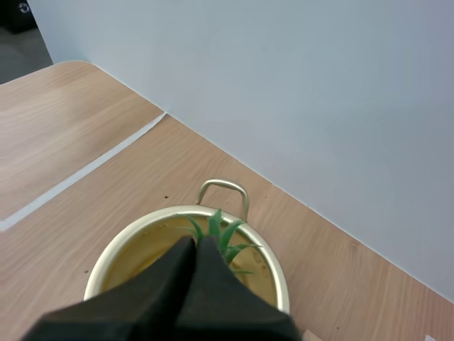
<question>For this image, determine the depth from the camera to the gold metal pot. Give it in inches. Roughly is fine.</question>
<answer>Maybe 10 in.</answer>
